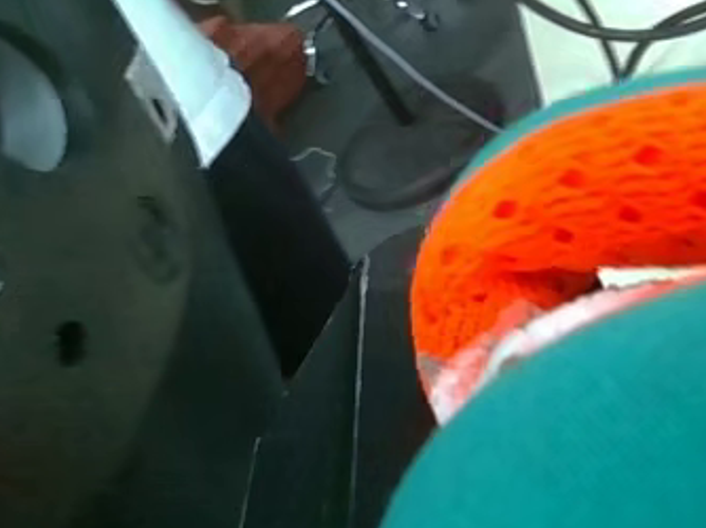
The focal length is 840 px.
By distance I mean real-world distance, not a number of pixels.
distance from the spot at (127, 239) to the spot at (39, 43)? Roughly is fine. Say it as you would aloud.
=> Fifty-two millimetres.
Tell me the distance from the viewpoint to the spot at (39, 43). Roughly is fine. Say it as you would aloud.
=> One hundred ninety-nine millimetres.
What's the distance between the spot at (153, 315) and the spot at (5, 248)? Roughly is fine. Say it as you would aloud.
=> Forty-six millimetres.
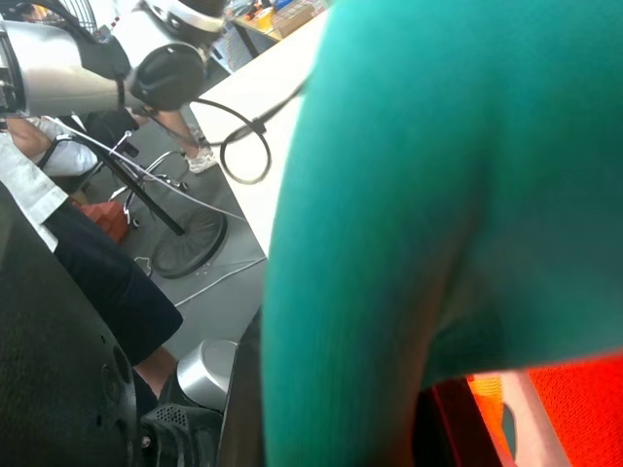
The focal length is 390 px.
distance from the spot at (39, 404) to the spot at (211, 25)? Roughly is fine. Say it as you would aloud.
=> Two hundred eighty-six millimetres.
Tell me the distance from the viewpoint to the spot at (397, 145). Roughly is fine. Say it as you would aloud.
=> Fifty-three millimetres.
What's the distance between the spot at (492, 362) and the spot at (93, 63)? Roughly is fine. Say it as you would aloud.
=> Three hundred thirty-seven millimetres.
